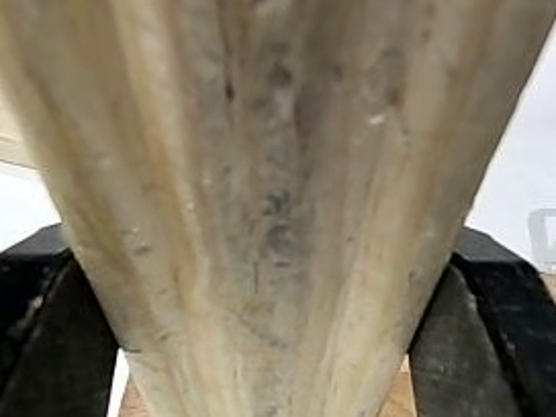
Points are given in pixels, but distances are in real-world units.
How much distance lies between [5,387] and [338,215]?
0.04 metres

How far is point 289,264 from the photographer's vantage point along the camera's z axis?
6.5cm

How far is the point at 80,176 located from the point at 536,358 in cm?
4.7

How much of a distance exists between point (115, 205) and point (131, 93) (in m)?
0.01

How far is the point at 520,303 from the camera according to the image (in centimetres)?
6.7

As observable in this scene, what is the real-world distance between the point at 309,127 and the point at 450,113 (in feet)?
0.04

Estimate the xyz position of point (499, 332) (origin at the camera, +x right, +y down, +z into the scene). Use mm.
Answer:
(22, 12, 63)

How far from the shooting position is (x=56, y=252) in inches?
2.80

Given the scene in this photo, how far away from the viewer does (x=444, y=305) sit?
0.07 m

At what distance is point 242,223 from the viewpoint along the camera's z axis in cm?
6.1

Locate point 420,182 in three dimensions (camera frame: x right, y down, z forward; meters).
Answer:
(0.013, -0.002, 0.058)

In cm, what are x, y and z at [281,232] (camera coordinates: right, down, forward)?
(0.0, 0.2, 6.1)

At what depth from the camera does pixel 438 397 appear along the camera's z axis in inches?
2.99

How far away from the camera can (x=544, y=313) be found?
0.217 ft

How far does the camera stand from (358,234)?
6.2 cm

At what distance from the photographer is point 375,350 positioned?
80 mm

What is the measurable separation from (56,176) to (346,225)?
0.092ft

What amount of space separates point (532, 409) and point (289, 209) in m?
0.03
